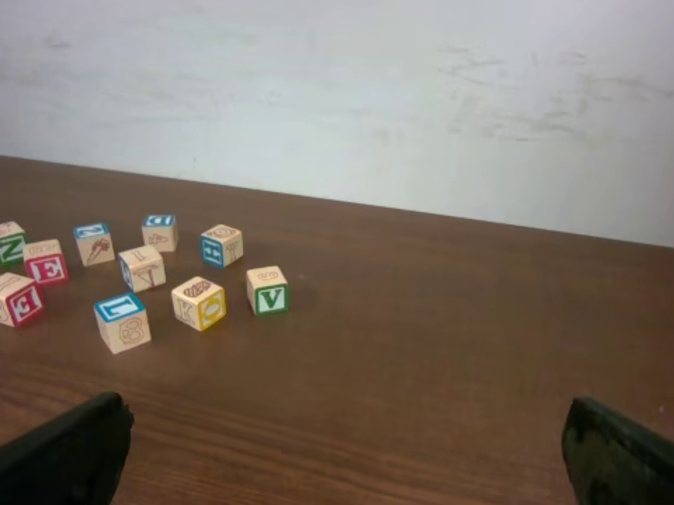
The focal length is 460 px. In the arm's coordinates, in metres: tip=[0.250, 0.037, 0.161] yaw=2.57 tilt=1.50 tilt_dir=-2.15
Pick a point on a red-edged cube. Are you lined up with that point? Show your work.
Red-edged cube: at (9, 300)
Where the gripper would land if lowered straight down: below the image
Error right in the image ≈ -0.258 m
Error up in the image ≈ 0.228 m
Image right, in the arm's axes = (cos(yaw), sin(yaw)) = (cos(2.57), sin(2.57)) = (-0.841, 0.541)
Image up, in the arm's axes = (-sin(yaw), cos(yaw)) = (-0.541, -0.841)
Move = error right · image right + error up · image up = -0.258 · (-0.841, 0.541) + 0.228 · (-0.541, -0.841) = (0.094, -0.331) m
Goal = tip + move = (0.250, 0.037) + (0.094, -0.331) = (0.344, -0.294) m
Length of the move = √(0.094² + (-0.331)²) = 0.344 m
Lined up (within 0.02 m)? 0.344 ≥ 0.02, so no
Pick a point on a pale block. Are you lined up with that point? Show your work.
Pale block: at (200, 296)
Where the gripper would land if lowered straight down: below the image
Error right in the image ≈ -0.110 m
Error up in the image ≈ 0.242 m
Image right, in the arm's axes = (cos(yaw), sin(yaw)) = (cos(2.57), sin(2.57)) = (-0.841, 0.541)
Image up, in the arm's axes = (-sin(yaw), cos(yaw)) = (-0.541, -0.841)
Move = error right · image right + error up · image up = -0.110 · (-0.841, 0.541) + 0.242 · (-0.541, -0.841) = (-0.038, -0.263) m
Goal = tip + move = (0.250, 0.037) + (-0.038, -0.263) = (0.212, -0.226) m
Length of the move = √((-0.038)² + (-0.263)²) = 0.266 m
Lined up (within 0.02 m)? 0.266 ≥ 0.02, so no
